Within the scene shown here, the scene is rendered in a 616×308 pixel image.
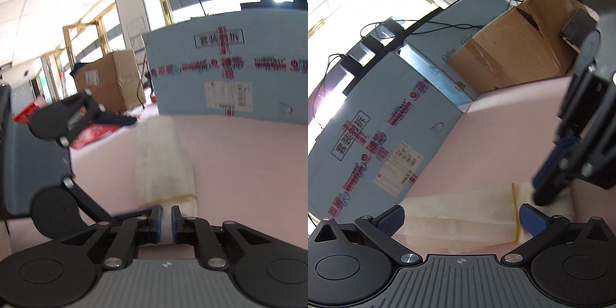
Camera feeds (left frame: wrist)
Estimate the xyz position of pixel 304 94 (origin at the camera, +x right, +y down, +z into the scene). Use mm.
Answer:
(326, -141, 268)

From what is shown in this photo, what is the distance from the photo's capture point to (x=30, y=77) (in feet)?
12.26

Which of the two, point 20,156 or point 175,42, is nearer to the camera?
point 20,156

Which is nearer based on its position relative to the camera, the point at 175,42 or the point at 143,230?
the point at 143,230

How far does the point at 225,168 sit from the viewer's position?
24.3cm

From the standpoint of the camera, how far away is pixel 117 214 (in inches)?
5.92

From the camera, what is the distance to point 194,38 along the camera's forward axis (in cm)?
38.4

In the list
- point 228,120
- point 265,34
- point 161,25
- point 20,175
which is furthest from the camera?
point 161,25

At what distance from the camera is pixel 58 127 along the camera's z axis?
6.16 inches

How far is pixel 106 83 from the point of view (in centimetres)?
75.5

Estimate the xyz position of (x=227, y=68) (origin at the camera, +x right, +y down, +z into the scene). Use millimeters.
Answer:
(175, -213, 373)

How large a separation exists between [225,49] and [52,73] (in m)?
4.64

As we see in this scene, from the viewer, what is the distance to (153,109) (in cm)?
67.4

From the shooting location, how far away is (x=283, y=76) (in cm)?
28.7

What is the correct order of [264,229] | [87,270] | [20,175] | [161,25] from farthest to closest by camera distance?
[161,25] > [264,229] > [20,175] > [87,270]

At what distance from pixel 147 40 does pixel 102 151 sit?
14.28 inches

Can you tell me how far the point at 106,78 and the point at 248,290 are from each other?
834 millimetres

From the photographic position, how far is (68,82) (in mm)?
3814

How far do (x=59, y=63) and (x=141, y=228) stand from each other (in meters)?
4.94

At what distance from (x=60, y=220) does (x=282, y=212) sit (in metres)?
0.21

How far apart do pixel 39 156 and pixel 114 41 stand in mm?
3407

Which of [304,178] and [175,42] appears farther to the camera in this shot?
[175,42]

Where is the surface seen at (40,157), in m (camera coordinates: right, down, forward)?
(-0.100, 0.001, 0.134)
